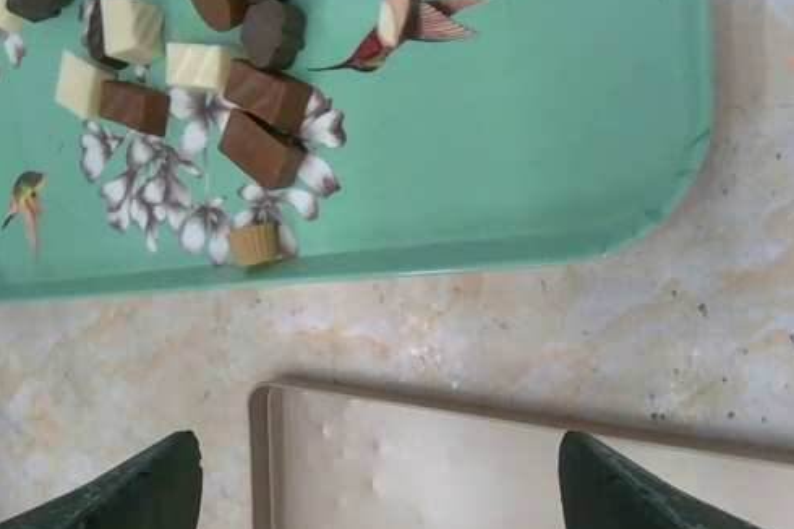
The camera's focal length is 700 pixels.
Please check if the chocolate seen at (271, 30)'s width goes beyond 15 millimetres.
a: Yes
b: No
a
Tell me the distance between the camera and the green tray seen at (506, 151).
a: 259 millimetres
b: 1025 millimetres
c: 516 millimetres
a
